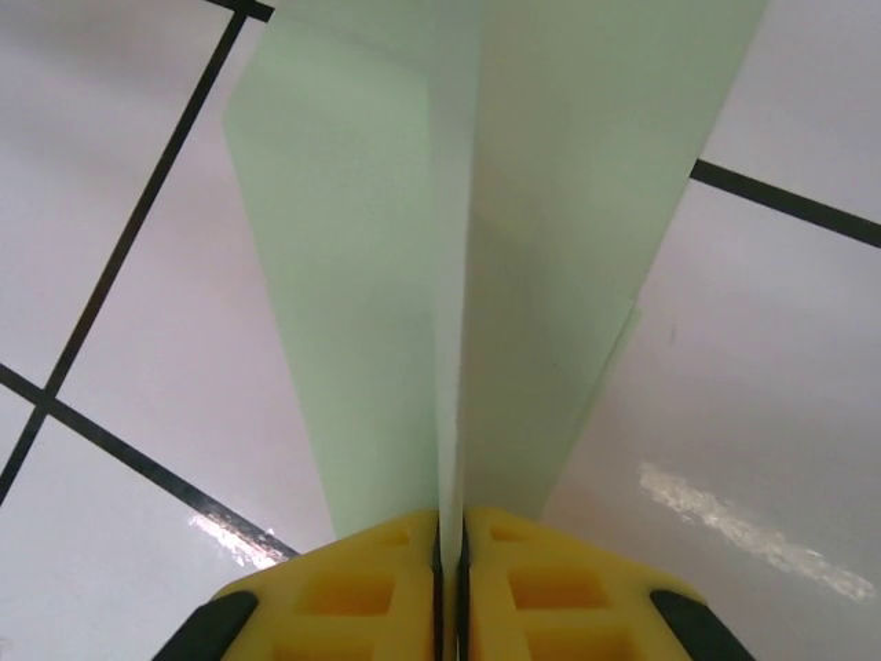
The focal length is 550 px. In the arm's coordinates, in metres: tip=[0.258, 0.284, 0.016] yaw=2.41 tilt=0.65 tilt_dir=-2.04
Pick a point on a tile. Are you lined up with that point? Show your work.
Tile: pixel (723, 468)
Going straight down, the gripper lands at: (459, 529)
Error right in the picture ≈ 0.047 m
Error up in the picture ≈ 0.011 m
Picture right, in the arm's axes = (cos(yaw), sin(yaw)) = (cos(2.41), sin(2.41)) = (-0.744, 0.668)
Picture up, in the arm's axes = (-sin(yaw), cos(yaw)) = (-0.668, -0.744)
Move = error right × picture right + error up × picture up = 0.047 × (-0.744, 0.668) + 0.011 × (-0.668, -0.744) = (-0.042, 0.023) m
Goal = tip + move = (0.258, 0.284) + (-0.042, 0.023) = (0.216, 0.307) m
Distance to move = √((-0.042)² + 0.023²) = 0.048 m
Lined up (within 0.02 m)? 0.048 ≥ 0.02, so no
